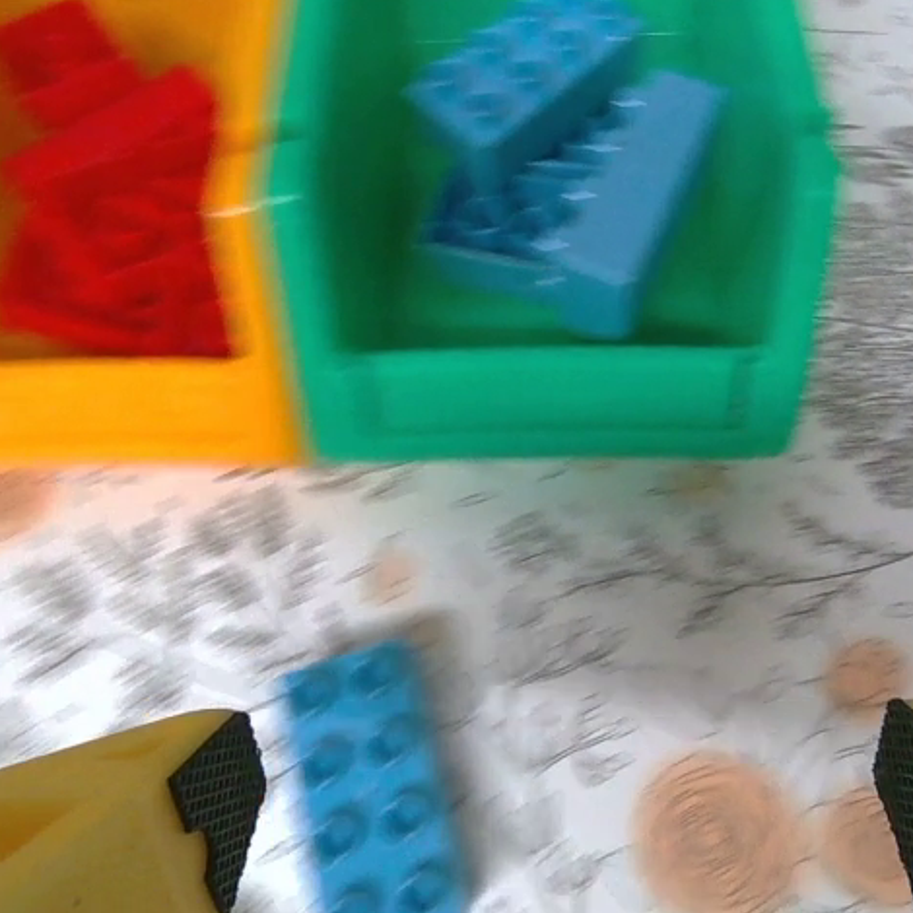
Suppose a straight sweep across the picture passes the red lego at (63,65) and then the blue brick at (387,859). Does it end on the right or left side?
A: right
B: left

A

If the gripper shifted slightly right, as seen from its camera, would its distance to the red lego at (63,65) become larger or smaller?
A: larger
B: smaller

A

